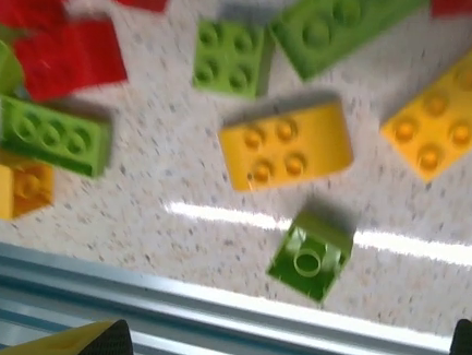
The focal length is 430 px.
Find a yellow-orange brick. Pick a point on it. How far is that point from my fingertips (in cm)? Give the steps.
Where the fingertips would meet: at (291, 342), depth ≈ 9.3 cm
Yellow-orange brick: at (286, 144), depth ≈ 19.4 cm
Ahead = object depth - fingertip depth = 19.4 - 9.3 = 10.1 cm
Right of the fingertips ≈ -0.1 cm
Down from the fingertips ≈ -5.2 cm
Distance = √(ahead² + right² + down²) = √(10.1² + (-0.1)² + (-5.2)²) = 11.4 cm
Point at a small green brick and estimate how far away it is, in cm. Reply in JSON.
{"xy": [311, 258], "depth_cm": 20.6}
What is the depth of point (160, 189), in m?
0.239
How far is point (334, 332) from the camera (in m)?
0.239
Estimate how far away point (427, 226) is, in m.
0.208
